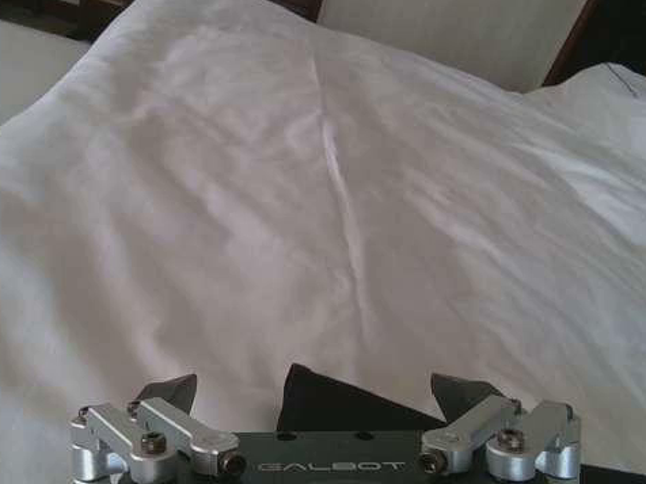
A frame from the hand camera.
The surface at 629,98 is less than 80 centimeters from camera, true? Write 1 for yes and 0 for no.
0
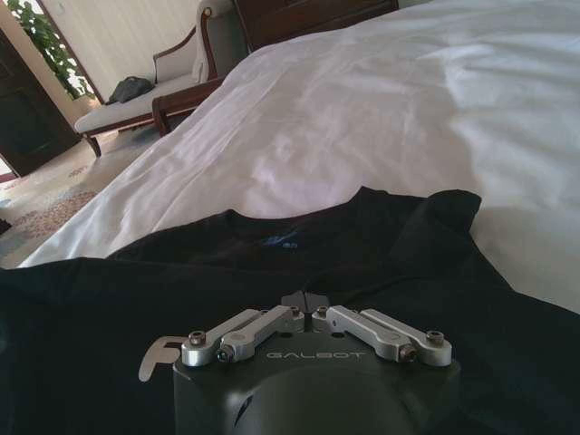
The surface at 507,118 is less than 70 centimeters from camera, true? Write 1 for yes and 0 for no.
1
